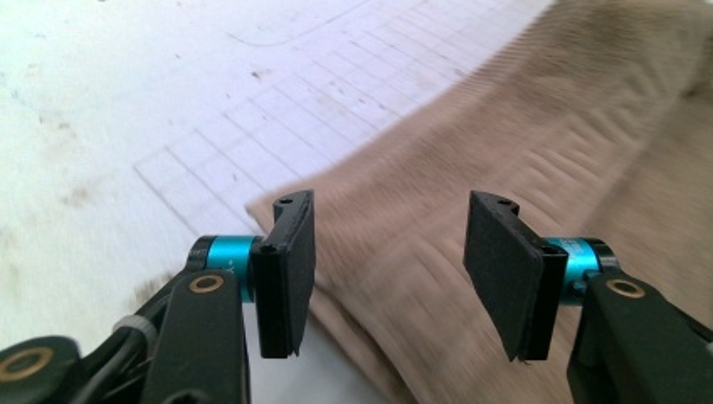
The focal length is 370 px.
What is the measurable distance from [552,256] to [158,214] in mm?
172

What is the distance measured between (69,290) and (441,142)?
0.198 metres

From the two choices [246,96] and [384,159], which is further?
[246,96]

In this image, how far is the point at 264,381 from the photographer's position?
0.140 m

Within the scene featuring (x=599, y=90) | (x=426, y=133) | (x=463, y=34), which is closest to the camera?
(x=426, y=133)

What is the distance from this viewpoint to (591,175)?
208 millimetres

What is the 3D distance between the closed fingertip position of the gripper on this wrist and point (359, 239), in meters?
0.063

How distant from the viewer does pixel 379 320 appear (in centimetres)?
15.5

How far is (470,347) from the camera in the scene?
0.149m

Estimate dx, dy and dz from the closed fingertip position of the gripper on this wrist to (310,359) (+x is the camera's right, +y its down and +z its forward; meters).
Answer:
(-0.028, 0.055, 0.032)

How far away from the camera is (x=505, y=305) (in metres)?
0.082

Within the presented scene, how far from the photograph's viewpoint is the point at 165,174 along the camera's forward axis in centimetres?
19.1

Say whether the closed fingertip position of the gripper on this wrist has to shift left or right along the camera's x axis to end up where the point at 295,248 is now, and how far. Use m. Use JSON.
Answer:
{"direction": "left", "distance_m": 0.023}

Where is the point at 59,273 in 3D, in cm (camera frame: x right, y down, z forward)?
(-12.8, 3.1, 15.6)

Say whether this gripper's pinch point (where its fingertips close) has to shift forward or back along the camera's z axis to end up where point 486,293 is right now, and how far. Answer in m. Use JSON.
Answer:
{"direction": "back", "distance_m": 0.021}

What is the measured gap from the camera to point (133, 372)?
6.1 cm

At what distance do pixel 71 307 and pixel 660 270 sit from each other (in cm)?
27.2

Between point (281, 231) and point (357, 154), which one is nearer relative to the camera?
point (281, 231)

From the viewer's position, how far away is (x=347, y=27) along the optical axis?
0.290 metres

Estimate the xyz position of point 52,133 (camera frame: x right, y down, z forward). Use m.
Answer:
(-0.168, -0.038, 0.200)

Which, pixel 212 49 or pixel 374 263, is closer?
pixel 374 263

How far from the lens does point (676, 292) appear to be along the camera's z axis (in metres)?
0.176

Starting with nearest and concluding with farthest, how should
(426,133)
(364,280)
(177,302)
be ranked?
1. (177,302)
2. (364,280)
3. (426,133)

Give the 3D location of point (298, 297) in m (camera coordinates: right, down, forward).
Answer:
(-0.013, 0.022, 0.083)

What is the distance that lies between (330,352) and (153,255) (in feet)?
0.299

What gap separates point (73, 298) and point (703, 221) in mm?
316

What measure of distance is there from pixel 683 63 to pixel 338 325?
11.61 inches
